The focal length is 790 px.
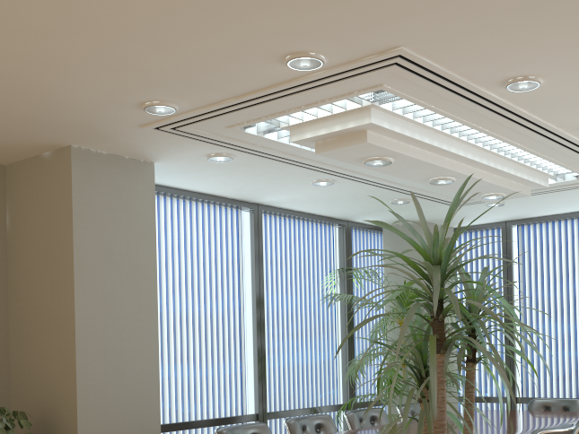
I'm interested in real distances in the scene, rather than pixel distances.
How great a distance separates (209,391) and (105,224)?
2.38 metres

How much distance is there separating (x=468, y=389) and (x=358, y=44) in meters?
2.13

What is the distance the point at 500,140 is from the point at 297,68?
7.44 ft

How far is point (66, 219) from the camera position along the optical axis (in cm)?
620

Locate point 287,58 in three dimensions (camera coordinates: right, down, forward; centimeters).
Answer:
(0, -85, 451)

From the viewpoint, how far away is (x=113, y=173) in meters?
6.50

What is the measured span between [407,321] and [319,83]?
257 centimetres

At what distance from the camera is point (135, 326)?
6.43m

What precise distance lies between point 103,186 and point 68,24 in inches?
96.5

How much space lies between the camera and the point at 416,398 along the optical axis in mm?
2831

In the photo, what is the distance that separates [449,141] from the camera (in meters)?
6.18

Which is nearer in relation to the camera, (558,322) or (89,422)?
(89,422)

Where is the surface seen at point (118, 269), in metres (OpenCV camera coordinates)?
(-1.35, 0.42, 6.39)

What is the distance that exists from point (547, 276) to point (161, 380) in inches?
199

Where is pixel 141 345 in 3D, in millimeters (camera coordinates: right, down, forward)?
(-1208, 1046, 6442)

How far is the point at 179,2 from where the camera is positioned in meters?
3.85

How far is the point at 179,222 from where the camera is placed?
794 cm

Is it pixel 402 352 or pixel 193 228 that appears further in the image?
pixel 193 228

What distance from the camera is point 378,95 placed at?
5314 millimetres

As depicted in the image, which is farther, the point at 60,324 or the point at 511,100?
the point at 60,324

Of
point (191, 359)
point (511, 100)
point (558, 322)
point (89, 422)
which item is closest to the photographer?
point (511, 100)

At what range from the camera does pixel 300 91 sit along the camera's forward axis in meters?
5.06

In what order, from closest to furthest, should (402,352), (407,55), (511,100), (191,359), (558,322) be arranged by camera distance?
1. (402,352)
2. (407,55)
3. (511,100)
4. (191,359)
5. (558,322)
